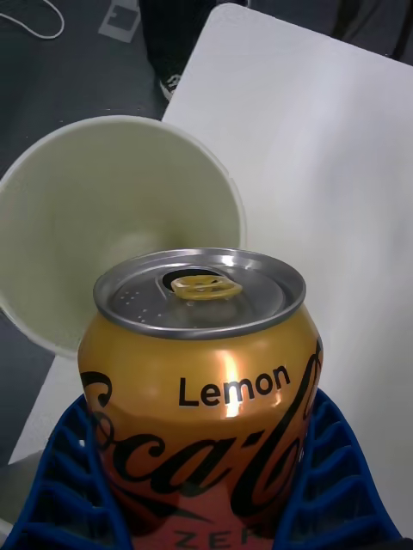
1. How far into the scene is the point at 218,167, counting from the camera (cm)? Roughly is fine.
28cm or so.
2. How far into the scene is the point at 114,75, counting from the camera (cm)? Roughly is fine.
I'd estimate 149cm.
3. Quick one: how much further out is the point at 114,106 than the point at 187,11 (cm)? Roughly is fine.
About 26cm.
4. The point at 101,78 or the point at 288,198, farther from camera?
The point at 101,78 is further away.
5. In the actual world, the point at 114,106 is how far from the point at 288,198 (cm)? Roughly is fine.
About 122cm.
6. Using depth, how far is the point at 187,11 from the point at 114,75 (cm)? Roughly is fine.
~46cm
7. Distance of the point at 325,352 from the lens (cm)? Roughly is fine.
It's about 50cm away.
